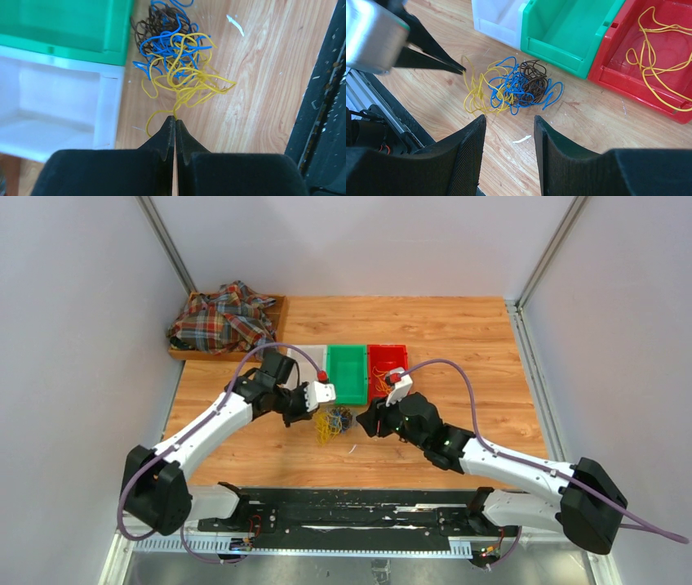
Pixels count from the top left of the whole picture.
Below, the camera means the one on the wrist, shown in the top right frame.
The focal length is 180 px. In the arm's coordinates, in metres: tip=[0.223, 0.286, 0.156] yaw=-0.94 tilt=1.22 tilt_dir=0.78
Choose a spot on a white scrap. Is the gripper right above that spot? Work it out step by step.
White scrap: pixel (521, 140)
Spot straight below the gripper: (546, 136)
Offset right in the image ≈ -0.043 m
Offset up in the image ≈ -0.005 m
Image right, in the arm's axes = (cos(yaw), sin(yaw)) = (cos(-0.94), sin(-0.94)) = (0.590, -0.808)
Image up, in the arm's axes = (-sin(yaw), cos(yaw)) = (0.808, 0.590)
Move = offset right · image right + offset up · image up = -0.043 · (0.590, -0.808) + (-0.005) · (0.808, 0.590) = (-0.029, 0.032) m
Goal = tip + move = (0.223, 0.286) + (-0.029, 0.032) = (0.194, 0.318) m
Distance to move = √((-0.029)² + 0.032²) = 0.043 m
Lined up (within 0.02 m)? 0.043 ≥ 0.02, so no
